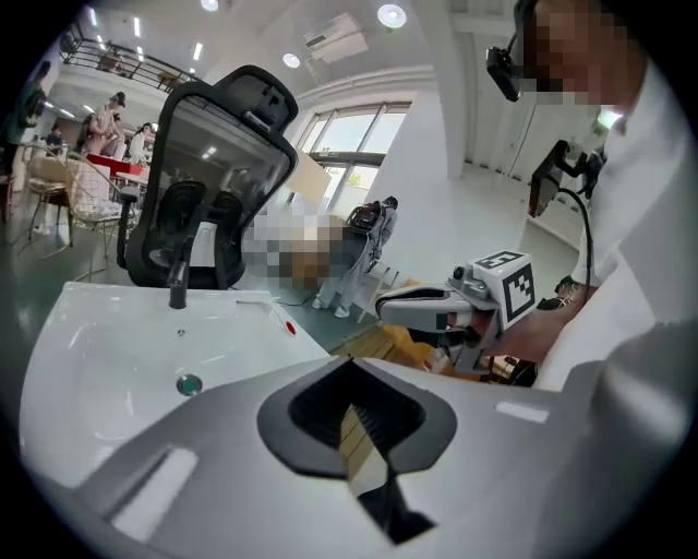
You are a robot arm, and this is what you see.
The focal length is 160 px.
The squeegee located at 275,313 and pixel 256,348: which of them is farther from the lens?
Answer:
the squeegee located at 275,313
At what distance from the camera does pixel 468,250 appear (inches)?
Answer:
76.0 in.
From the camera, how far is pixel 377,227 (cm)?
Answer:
It's about 148.0 cm away.
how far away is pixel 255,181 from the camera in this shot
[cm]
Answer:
I'd estimate 53.0 cm.
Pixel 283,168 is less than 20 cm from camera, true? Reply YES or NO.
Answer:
NO
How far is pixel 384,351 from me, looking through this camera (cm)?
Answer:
Close to 174.1 cm.
